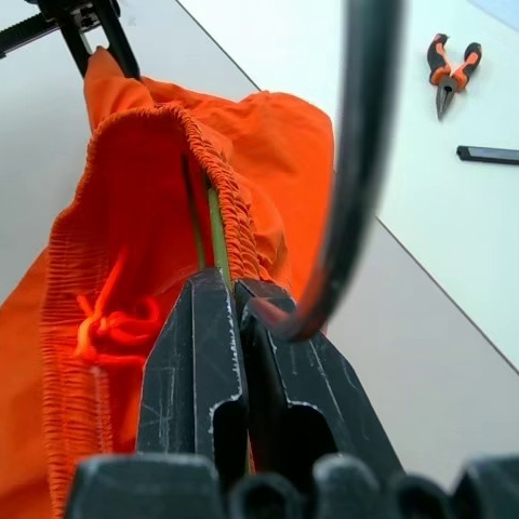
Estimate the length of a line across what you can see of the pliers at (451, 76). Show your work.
Actual size ≈ 4.4 cm
Opposite edges: (429, 64), (465, 85)
Size in pixels = sqrt((465 - 429)^2 + (85 - 64)^2) = 42 px
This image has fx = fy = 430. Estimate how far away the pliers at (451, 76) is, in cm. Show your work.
Depth = focal length * actual size / size in pixels = 430 * 4.4 / 42 = 45.0 cm
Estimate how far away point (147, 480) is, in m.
0.048
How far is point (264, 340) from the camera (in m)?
0.069
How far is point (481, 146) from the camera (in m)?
0.399
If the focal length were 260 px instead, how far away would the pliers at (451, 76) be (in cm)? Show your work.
Depth = focal length * actual size / size in pixels = 260 * 4.4 / 42 = 27.2 cm
